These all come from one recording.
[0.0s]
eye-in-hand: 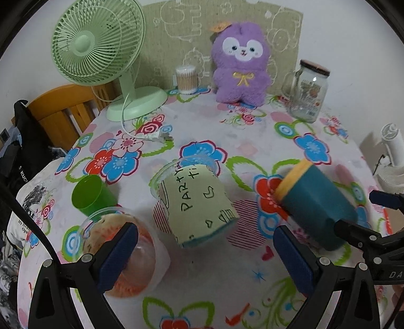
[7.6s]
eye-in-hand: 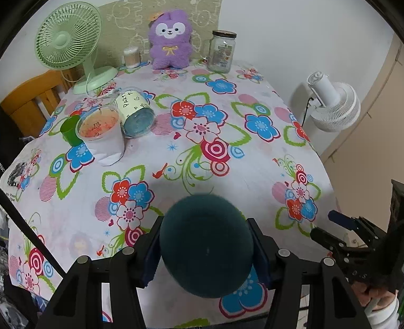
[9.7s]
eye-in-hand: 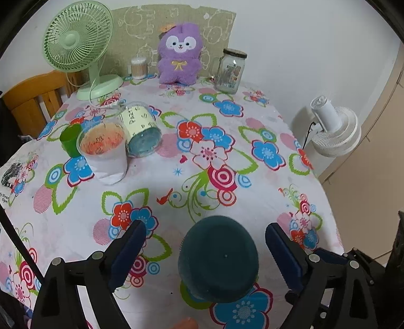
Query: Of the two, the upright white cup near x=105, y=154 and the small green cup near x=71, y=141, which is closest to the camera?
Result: upright white cup
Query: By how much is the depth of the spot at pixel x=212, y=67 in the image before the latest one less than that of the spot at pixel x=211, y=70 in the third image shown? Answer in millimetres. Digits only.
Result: 94
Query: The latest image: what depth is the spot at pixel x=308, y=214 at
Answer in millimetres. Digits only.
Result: 239
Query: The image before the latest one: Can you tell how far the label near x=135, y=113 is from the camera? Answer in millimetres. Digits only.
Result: 231
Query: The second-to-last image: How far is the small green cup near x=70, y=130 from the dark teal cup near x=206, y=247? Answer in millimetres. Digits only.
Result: 313
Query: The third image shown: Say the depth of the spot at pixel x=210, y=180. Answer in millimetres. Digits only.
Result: 256
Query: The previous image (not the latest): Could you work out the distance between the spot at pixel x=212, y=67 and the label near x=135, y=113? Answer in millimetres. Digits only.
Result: 340
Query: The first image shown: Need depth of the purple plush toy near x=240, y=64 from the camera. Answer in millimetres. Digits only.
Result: 297
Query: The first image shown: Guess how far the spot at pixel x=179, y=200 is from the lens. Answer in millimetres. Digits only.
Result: 131
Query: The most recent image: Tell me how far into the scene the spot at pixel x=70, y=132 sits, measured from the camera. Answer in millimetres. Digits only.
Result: 234
